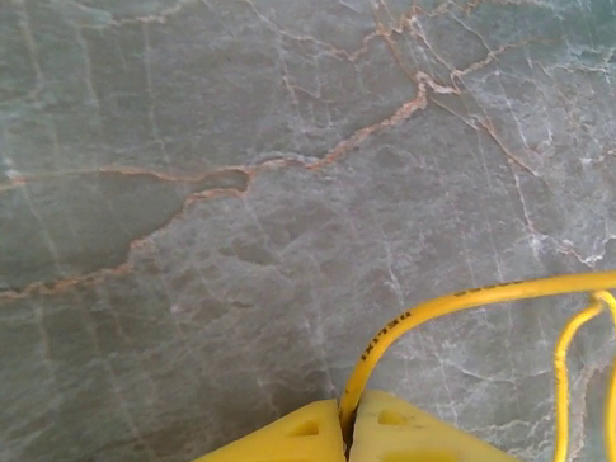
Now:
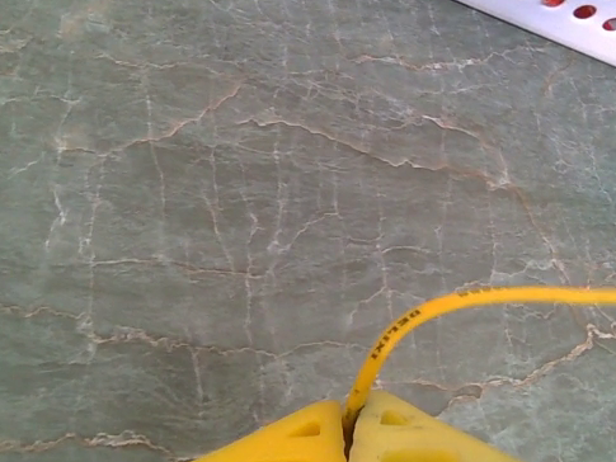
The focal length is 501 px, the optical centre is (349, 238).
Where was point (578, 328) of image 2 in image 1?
[404, 77]
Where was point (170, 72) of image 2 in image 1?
out of view
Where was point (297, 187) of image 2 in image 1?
out of view
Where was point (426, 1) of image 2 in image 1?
out of view
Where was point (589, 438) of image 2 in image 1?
[432, 237]
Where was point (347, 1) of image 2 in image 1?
out of view
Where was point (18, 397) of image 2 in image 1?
out of view
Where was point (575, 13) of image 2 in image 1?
out of view
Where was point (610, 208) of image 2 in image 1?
out of view
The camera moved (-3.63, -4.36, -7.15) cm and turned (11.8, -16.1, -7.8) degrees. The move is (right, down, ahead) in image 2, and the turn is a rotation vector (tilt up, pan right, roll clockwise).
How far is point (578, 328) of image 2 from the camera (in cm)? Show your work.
Match in image 1: (404, 77)
Lens distortion: small
Corrected for the turn = (404, 77) rotated by (-11.8, 16.1, 7.8) degrees = (565, 196)
Disparity in y = 196 − 328 = -132 px
Pixels from centre = 196 − 238 = -42 px
Depth = (focal length × move down − pixels from centre × move ahead) / disparity = (501 × (-4.36) − (-42) × (-7.15)) / (-132) = (-2184.36 − 300.3) / (-132) = -2484.66 / (-132) = 18.8 cm
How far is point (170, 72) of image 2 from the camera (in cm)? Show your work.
Match in image 1: out of view, so can't triangulate
Depth by eye ≈ 16.4 cm
